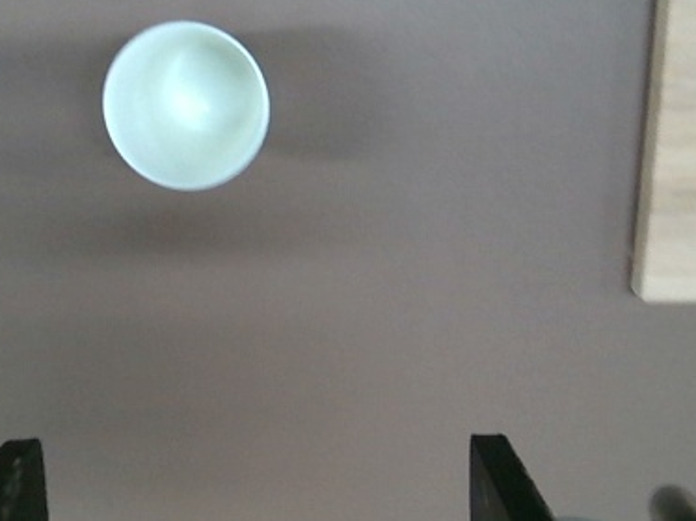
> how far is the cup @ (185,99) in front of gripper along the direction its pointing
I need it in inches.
10.0 in in the pointing direction.
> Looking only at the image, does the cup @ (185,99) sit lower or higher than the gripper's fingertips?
The cup @ (185,99) is higher in the image.
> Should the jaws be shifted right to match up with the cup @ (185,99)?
no
